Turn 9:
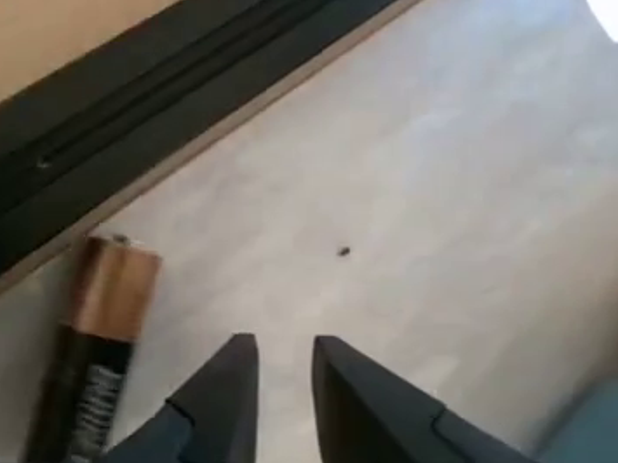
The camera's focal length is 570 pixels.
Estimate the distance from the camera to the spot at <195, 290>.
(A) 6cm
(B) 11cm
B
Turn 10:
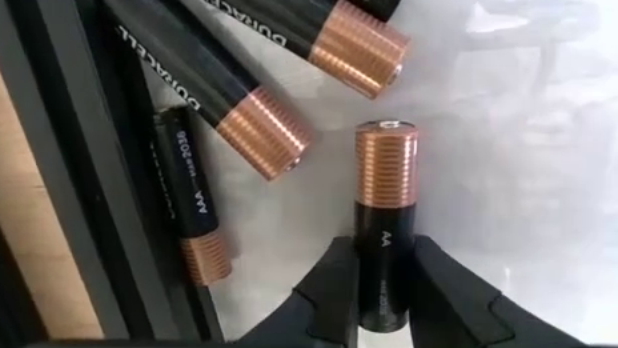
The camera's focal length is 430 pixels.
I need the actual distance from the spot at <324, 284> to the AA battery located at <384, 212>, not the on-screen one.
2cm
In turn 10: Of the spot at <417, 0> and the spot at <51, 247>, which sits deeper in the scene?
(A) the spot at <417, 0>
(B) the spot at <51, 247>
B
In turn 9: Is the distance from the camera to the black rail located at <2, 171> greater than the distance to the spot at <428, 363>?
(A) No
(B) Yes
A
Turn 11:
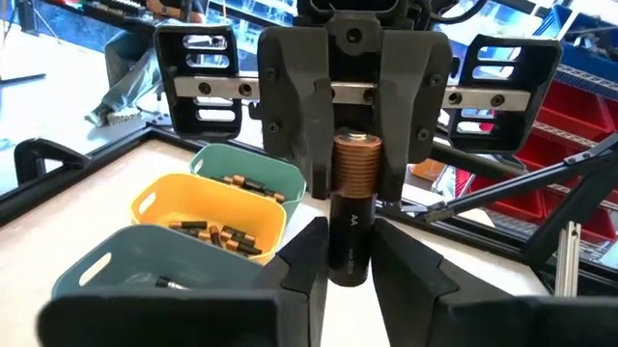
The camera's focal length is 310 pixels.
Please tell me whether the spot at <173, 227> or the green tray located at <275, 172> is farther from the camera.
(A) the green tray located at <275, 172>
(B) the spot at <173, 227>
A
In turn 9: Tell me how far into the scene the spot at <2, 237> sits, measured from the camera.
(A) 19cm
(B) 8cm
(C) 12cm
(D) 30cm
B
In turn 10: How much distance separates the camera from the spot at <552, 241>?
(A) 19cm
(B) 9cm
B
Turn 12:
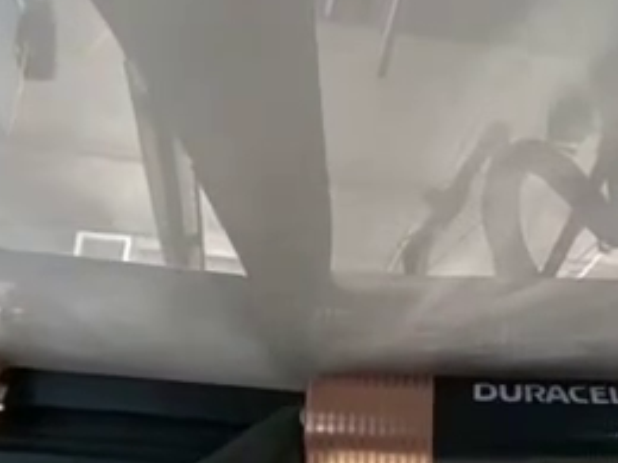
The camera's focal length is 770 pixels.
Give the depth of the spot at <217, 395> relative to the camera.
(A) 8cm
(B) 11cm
B
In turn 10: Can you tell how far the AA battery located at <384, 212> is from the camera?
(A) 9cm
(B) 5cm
A
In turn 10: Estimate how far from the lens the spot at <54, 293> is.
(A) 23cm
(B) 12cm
B
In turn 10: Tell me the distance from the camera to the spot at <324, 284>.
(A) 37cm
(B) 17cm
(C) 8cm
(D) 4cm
C
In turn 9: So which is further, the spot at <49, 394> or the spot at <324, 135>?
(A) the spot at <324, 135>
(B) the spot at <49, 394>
A
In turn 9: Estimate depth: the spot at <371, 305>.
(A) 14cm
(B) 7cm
A
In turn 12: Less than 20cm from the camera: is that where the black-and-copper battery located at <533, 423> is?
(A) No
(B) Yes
B
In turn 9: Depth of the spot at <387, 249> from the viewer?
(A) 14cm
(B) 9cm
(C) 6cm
A
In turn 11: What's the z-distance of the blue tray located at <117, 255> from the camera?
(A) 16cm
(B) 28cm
B
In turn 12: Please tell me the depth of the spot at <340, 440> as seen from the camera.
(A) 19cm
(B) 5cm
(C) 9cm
C
